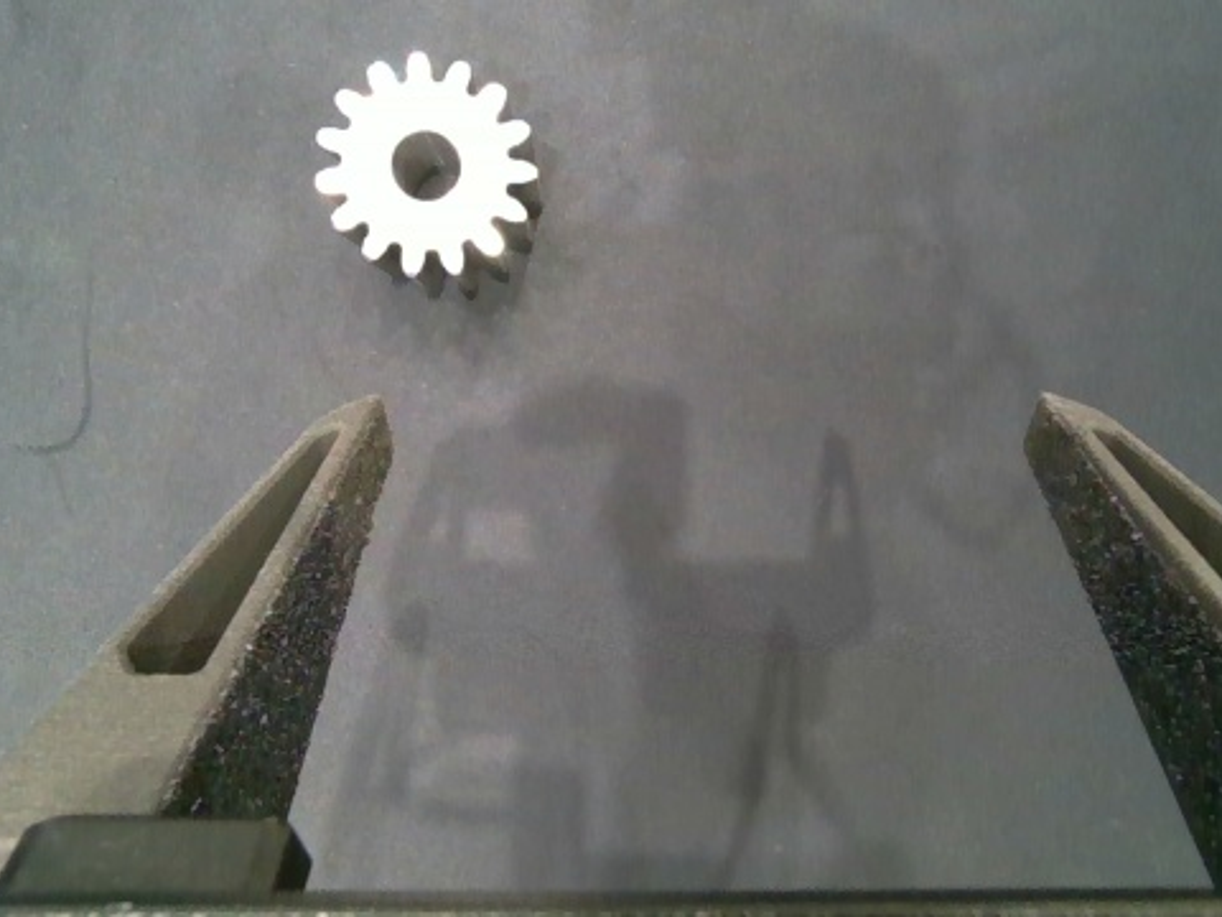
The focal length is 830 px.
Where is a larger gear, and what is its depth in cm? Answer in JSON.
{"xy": [426, 138], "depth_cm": 19.4}
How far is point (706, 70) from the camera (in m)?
0.223
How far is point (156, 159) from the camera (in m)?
0.213
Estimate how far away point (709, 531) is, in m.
0.231
